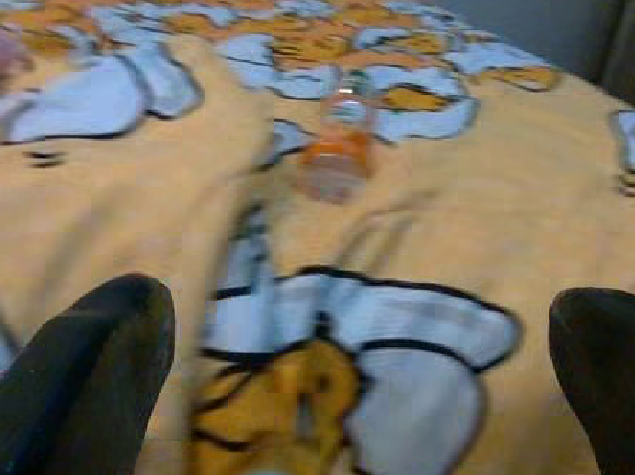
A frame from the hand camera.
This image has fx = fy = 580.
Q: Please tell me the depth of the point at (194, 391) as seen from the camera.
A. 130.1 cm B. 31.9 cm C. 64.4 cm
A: B.
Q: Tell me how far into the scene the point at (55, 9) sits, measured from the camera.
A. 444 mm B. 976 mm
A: B.
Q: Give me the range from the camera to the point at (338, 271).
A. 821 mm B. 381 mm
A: B.
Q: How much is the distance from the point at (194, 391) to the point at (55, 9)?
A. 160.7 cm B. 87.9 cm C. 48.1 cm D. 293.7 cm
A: B.
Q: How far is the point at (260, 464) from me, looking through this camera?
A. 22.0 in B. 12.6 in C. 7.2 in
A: B.
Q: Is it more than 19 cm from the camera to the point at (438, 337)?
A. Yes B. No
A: A.
